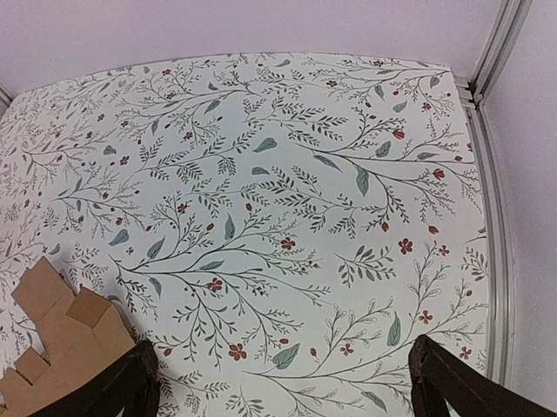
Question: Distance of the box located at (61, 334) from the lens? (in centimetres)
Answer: Close to 29.5 cm.

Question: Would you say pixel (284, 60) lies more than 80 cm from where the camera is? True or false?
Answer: False

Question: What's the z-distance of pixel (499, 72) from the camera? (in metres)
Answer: Pixel (499, 72) sits about 0.343 m away.

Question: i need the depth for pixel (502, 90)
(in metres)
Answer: Roughly 0.340 m from the viewpoint.

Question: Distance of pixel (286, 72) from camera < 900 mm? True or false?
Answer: True

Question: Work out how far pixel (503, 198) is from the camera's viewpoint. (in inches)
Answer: It's about 12.0 in away.

